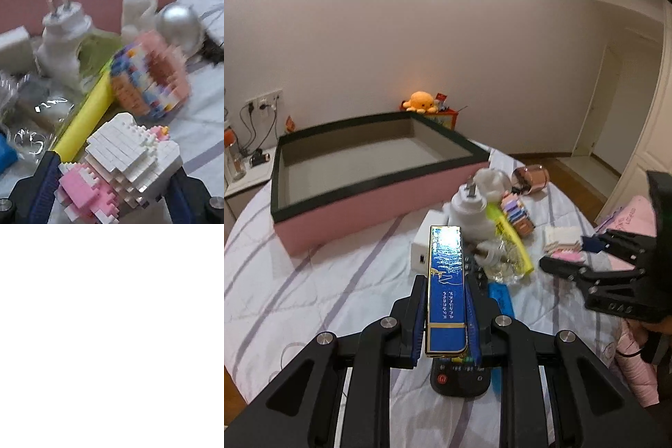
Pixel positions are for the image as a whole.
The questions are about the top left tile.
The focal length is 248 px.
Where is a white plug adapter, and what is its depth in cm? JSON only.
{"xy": [65, 45], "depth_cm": 17.0}
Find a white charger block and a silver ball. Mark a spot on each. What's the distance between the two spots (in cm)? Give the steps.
White charger block: at (4, 53), depth ~ 17.9 cm
Silver ball: at (181, 26), depth ~ 17.7 cm
Difference across the image ~ 13.7 cm
Depth difference = 17.9 - 17.7 = 0.2 cm
Distance = sqrt(difference across the image**2 + depth difference**2) = sqrt(13.7**2 + 0.2**2) = 13.7 cm
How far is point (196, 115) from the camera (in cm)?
15.6
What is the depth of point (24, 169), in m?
0.139
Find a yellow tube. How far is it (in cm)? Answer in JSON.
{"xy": [89, 114], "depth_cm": 14.4}
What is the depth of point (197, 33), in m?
0.181
